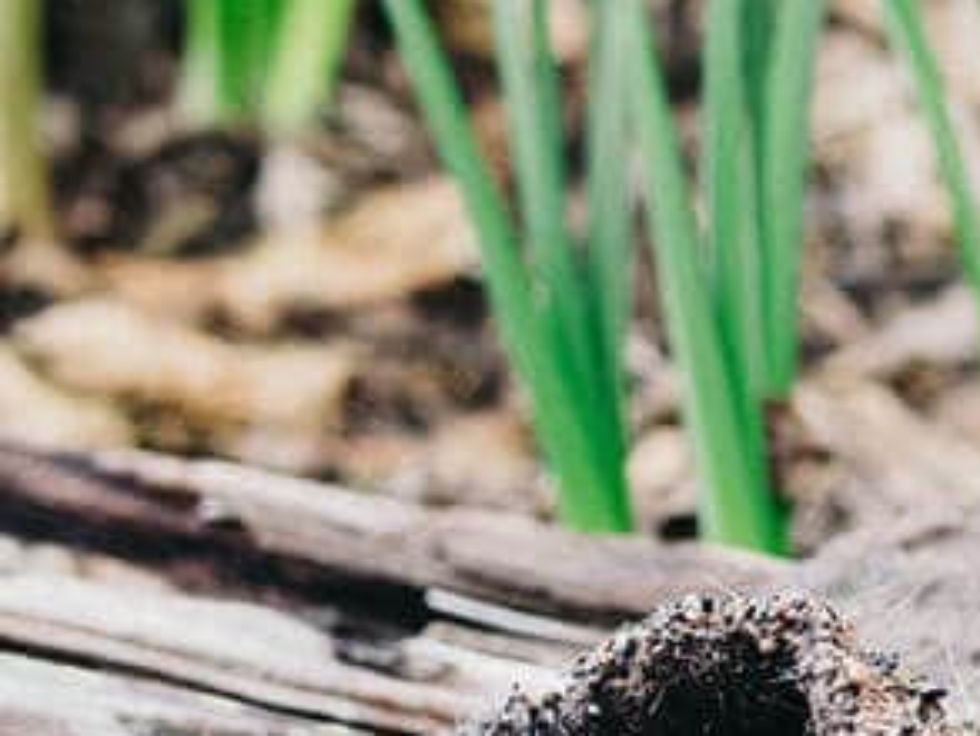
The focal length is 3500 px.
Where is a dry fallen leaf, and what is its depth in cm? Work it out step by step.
Location: (312, 262)
Opposite edges: (88, 286), (469, 232)
Apparent size = √((469 - 88)² + (286 - 232)²) = 385 px
Actual size ≈ 7.5 cm
Distance = focal length · actual size / apparent size = 3500 · 7.5 / 385 = 68.2 cm
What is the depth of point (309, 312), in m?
0.67
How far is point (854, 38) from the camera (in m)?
0.77
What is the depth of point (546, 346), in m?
0.52
